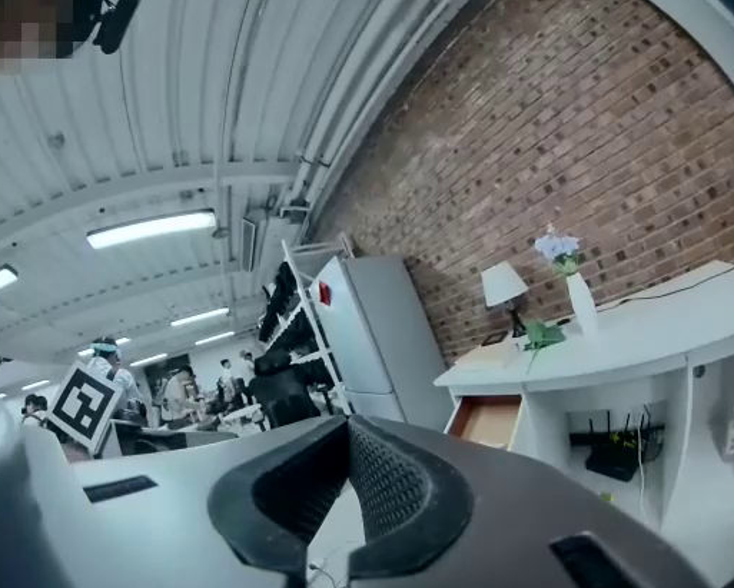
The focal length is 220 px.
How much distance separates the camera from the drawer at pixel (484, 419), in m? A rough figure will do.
~0.78 m
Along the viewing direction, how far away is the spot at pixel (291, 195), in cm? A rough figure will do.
~199 cm
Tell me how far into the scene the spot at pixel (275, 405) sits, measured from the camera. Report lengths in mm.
~1661 mm
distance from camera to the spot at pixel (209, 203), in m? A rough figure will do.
~1.91 m
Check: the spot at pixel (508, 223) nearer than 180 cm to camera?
Yes
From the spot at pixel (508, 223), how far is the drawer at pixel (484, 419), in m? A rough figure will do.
~0.98 m
